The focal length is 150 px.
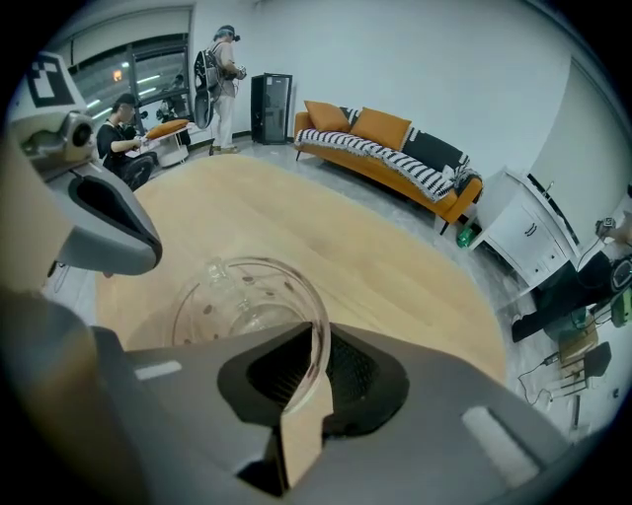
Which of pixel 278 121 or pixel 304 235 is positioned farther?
pixel 278 121

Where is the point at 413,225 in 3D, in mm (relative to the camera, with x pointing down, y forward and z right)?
(-198, 1063, 760)

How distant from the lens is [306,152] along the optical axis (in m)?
1.360

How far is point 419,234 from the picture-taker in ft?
3.304

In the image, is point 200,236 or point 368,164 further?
point 368,164

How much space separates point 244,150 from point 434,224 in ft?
8.091

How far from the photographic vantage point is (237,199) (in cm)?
26.6

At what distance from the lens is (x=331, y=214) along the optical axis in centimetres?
26.3

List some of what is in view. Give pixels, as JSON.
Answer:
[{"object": "green bottle", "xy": [464, 237]}, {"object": "clear glass cup", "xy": [242, 296]}, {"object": "white cabinet", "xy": [527, 233]}]

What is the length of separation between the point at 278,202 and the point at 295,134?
149.3 centimetres

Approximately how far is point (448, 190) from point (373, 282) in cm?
115.6

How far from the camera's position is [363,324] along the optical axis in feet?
0.496

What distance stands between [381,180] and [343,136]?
0.534m

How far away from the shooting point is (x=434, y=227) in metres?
1.103

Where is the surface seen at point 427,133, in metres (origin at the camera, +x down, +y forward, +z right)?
(-1.139, 1.036, 1.066)

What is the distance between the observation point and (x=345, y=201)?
11.64 inches

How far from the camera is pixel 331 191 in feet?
1.028

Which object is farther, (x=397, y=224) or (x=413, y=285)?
(x=397, y=224)
